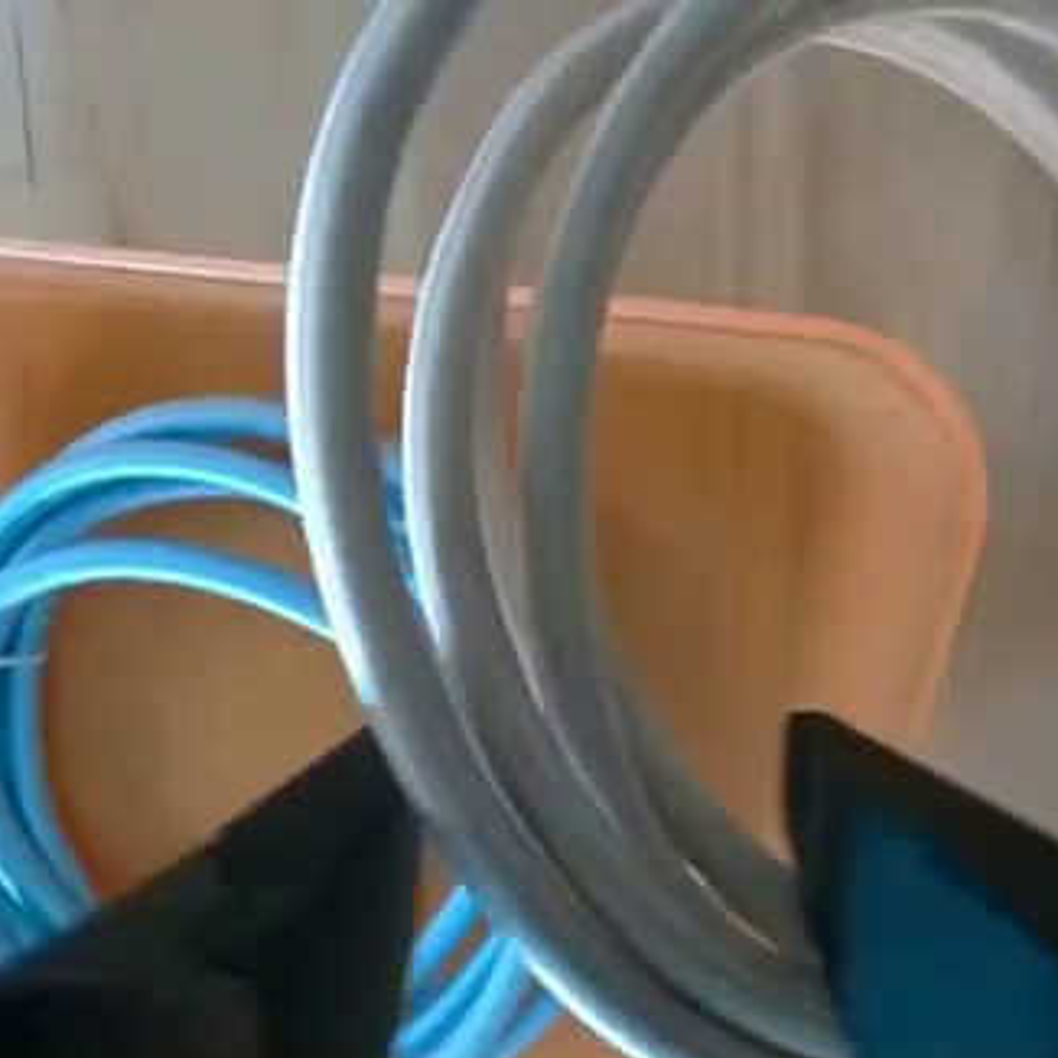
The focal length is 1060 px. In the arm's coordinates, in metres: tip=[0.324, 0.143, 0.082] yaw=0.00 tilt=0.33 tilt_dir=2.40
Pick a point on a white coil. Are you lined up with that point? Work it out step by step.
White coil: at (568, 929)
Where the gripper would land: (624, 781)
Error right in the picture ~ -0.001 m
Error up in the picture ~ -0.008 m
Picture right, in the arm's axes = (cos(yaw), sin(yaw)) = (cos(0.00), sin(0.00)) = (1.000, 0.000)
Picture up, in the arm's axes = (-sin(yaw), cos(yaw)) = (0.000, 1.000)
Move = error right * picture right + error up * picture up = -0.001 * (1.000, 0.000) + (-0.008) * (0.000, 1.000) = (-0.001, -0.008) m
Goal = tip + move = (0.324, 0.143) + (-0.001, -0.008) = (0.323, 0.135) m
Length of the move = sqrt((-0.001)**2 + (-0.008)**2) = 0.008 m
Lined up (within 0.02 m)? 0.008 < 0.02, so yes
